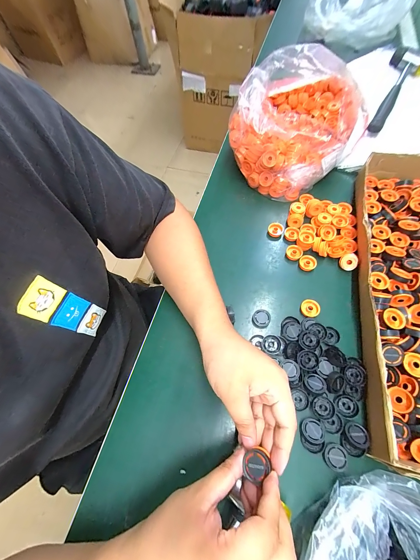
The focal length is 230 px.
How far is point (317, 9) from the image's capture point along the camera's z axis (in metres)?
0.66

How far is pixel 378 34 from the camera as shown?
0.59m

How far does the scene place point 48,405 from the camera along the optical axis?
0.834 feet

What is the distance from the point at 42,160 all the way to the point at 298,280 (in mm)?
343

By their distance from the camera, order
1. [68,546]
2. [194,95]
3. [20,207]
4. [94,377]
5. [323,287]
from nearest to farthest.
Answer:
[20,207]
[68,546]
[94,377]
[323,287]
[194,95]

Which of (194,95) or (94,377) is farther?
(194,95)

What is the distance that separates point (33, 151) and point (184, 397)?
29.8 centimetres

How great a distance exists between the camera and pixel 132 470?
0.26m

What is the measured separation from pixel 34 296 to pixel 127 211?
13.5 cm

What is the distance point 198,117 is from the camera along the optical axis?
5.193ft

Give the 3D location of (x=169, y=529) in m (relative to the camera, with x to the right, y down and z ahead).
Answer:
(-0.031, 0.192, 0.175)

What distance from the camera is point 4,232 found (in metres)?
0.17

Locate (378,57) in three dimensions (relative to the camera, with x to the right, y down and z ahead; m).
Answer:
(0.360, -0.476, 0.486)

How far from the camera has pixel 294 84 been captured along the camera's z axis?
44.1 centimetres

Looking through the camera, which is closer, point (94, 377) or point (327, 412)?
point (327, 412)

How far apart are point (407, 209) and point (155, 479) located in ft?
1.65

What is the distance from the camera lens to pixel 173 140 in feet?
6.13

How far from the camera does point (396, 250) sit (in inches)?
12.99

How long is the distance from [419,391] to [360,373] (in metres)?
0.06

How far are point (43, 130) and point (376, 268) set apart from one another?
1.318 feet

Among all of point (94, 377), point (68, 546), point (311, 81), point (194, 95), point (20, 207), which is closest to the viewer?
point (20, 207)

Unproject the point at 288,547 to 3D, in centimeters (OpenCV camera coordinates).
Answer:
(5.8, 19.7, 16.8)

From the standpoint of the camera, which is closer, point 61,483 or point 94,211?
point 94,211
